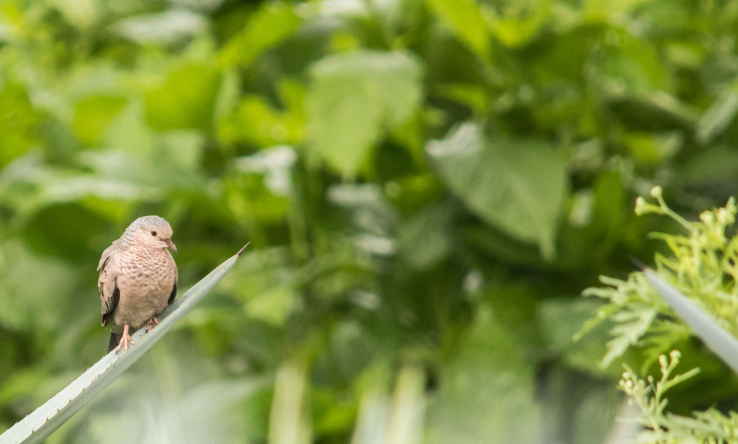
The small gray dove at <137, 278> appears at a camera distance of 71.3 centimeters.
Looking through the camera, the spot at pixel <118, 262> is about 72.5 centimeters away.
